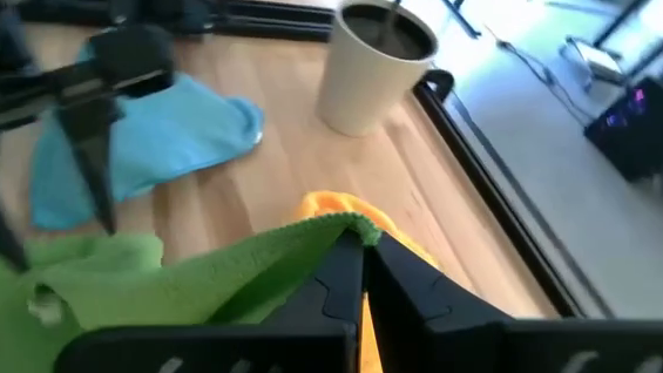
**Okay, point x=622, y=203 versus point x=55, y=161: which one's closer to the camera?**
Point x=55, y=161.

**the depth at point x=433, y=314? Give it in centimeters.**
6.1 centimeters.

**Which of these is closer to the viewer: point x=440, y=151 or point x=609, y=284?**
Point x=440, y=151.

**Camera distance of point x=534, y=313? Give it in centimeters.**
44.5 centimeters.

